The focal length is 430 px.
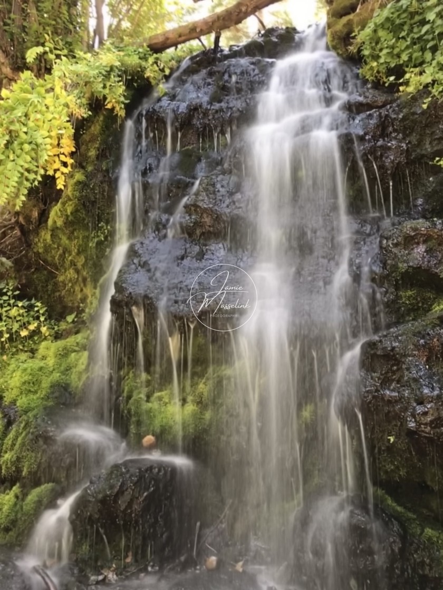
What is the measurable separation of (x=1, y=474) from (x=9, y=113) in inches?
167

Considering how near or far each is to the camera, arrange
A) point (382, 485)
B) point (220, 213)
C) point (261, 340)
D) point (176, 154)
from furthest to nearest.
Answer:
point (176, 154) > point (220, 213) > point (261, 340) > point (382, 485)

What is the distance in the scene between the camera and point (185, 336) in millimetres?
4699

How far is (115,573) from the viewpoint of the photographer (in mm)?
3600

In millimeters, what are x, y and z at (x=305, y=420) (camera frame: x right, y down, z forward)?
(811, 1215, 4168)

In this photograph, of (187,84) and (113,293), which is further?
(187,84)

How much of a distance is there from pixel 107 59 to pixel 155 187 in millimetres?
2375

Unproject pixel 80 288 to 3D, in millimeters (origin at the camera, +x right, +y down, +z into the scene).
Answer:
(-2157, -101, 6594)

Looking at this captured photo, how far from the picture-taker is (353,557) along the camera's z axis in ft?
10.8

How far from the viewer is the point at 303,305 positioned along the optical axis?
181 inches

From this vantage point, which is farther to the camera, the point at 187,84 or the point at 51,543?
the point at 187,84

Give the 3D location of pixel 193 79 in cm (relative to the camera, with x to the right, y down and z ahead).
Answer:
(-48, -374, 745)

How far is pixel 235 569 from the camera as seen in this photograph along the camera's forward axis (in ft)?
12.1

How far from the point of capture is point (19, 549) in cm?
397

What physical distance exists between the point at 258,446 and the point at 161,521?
114cm

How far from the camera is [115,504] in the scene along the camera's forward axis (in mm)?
3645

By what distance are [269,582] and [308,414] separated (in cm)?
144

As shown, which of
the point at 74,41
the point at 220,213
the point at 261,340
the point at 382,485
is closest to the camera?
the point at 382,485

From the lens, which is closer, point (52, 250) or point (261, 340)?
point (261, 340)

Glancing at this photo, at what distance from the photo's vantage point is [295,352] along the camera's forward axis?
14.3ft

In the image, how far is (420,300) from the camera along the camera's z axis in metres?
4.15

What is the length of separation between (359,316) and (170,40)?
6350mm

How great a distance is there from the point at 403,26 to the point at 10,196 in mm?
5634
